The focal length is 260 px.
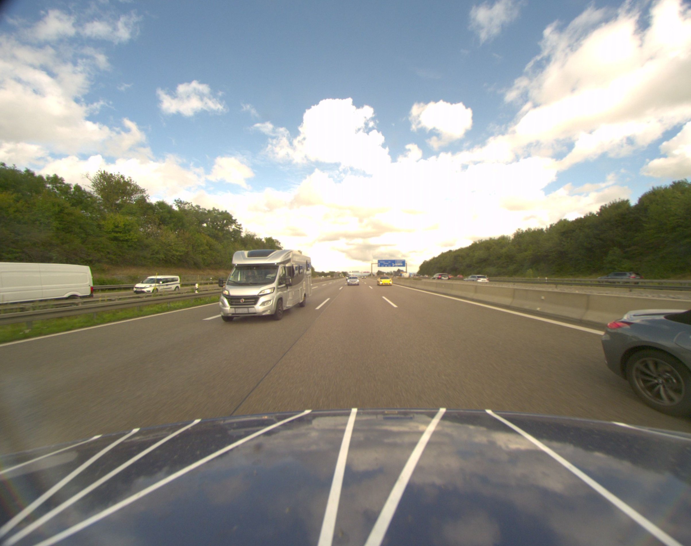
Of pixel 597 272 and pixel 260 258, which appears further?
pixel 597 272

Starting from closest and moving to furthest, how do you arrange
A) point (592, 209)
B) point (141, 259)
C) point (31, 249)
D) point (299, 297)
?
point (299, 297), point (31, 249), point (141, 259), point (592, 209)

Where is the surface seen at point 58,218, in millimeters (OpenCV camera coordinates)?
(-30518, -5710, 29176)

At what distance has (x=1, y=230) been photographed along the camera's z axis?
22911mm

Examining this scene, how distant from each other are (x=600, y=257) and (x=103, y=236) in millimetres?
86160

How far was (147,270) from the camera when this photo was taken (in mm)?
36899

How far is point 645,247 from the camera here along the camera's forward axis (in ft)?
141

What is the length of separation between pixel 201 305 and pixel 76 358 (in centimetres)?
1099

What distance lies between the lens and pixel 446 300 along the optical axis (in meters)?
14.6

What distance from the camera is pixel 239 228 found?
76222 mm

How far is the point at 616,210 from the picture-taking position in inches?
2042

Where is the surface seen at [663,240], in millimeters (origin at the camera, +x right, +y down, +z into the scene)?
(52957, -5376, 41530)

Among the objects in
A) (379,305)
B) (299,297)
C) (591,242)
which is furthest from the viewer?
(591,242)

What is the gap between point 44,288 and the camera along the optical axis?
14.0 metres

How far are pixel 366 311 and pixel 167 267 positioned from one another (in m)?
42.4

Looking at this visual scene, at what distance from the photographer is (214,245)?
2315 inches

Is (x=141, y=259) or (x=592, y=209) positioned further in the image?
(x=592, y=209)

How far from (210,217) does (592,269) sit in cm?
8778

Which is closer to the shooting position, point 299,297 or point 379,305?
point 299,297

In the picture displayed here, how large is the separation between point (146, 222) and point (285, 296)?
1865 inches

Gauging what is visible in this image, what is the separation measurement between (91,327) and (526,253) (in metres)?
89.9

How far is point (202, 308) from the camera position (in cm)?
1570

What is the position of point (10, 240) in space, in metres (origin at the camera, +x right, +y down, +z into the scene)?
(-27.81, -2.67, 22.87)
